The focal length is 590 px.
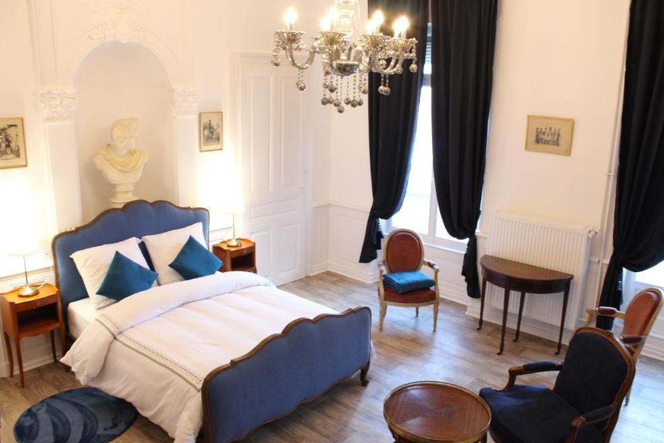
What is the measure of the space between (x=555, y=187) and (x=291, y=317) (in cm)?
282

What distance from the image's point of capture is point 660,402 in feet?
15.5

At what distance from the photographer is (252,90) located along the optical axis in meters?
6.22

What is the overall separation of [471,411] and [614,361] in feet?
3.02

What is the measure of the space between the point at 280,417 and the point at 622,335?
2.67m

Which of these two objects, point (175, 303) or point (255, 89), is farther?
point (255, 89)

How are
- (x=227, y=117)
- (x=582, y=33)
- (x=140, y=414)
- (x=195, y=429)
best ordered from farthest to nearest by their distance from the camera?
(x=227, y=117), (x=582, y=33), (x=140, y=414), (x=195, y=429)

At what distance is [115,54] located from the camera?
5.45 metres

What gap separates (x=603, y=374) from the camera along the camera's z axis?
3631 mm

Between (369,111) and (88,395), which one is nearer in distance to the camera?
(88,395)

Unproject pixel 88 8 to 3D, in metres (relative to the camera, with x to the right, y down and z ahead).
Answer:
(-2.01, -1.76, 4.85)

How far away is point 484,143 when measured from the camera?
5.88m

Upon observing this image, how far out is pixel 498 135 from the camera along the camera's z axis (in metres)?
5.87

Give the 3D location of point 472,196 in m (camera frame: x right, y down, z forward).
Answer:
(1.45, -0.26, 6.06)

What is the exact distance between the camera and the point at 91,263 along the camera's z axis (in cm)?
494

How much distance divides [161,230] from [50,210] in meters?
1.00

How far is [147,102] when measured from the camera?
5.78m

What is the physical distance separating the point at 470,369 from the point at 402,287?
0.99 m

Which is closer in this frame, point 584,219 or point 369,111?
point 584,219

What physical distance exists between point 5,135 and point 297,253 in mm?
3519

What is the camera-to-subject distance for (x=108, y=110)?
5540 mm

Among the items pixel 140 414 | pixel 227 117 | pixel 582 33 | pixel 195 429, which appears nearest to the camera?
pixel 195 429

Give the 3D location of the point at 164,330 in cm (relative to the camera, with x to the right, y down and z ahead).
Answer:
(-126, 81, 440)
